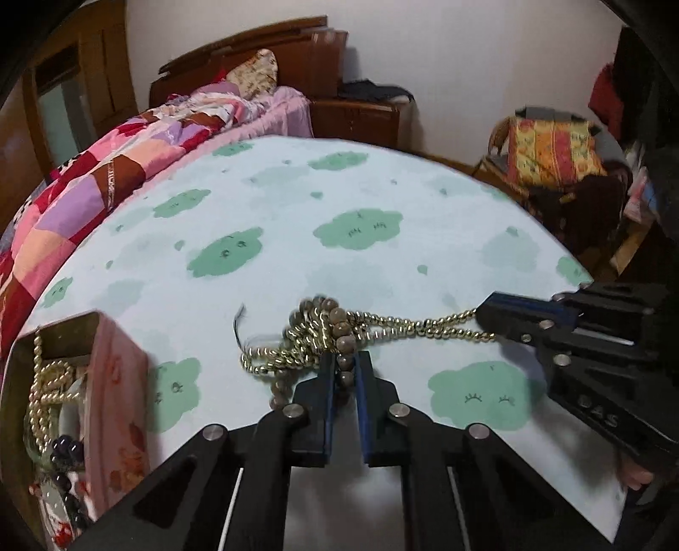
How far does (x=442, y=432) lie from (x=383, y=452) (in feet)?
0.068

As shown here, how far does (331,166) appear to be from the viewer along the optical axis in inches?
10.26

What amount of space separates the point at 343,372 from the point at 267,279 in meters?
0.084

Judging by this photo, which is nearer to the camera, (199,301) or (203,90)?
(199,301)

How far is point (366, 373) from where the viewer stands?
0.339 feet

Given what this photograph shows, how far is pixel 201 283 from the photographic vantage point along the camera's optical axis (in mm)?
169

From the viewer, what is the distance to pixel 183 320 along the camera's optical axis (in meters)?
0.150

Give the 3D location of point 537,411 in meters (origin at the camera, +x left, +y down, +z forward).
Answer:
(-0.109, 0.067, 0.104)

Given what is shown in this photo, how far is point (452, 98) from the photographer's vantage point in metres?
1.186

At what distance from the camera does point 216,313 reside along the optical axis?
15.4 cm

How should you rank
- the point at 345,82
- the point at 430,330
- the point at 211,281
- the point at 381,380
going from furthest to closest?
the point at 345,82
the point at 211,281
the point at 430,330
the point at 381,380

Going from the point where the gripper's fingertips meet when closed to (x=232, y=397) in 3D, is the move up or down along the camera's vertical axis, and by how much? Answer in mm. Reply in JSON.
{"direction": "down", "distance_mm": 21}

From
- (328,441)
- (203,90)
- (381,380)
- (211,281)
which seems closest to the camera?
(328,441)

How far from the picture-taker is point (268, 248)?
0.188m

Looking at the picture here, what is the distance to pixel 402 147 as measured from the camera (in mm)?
1368

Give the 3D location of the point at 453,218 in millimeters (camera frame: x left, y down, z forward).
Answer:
(-96, -64, 205)

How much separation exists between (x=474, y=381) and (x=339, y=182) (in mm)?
208

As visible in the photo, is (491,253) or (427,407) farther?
(491,253)

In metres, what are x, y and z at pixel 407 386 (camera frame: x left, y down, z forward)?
(-0.033, 0.048, 0.125)

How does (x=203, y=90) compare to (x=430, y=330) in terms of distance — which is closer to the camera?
(x=430, y=330)

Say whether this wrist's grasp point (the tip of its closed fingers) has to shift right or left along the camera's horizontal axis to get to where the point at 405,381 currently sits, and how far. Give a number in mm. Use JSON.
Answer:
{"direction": "right", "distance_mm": 33}

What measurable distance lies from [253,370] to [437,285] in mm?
123

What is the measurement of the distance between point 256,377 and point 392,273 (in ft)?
0.350

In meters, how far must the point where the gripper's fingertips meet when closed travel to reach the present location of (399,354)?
0.032

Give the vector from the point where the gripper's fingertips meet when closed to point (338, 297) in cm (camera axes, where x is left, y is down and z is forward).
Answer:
(0.2, -3.1, 3.0)

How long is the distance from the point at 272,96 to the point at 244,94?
0.165m

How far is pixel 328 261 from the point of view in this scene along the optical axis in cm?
17.8
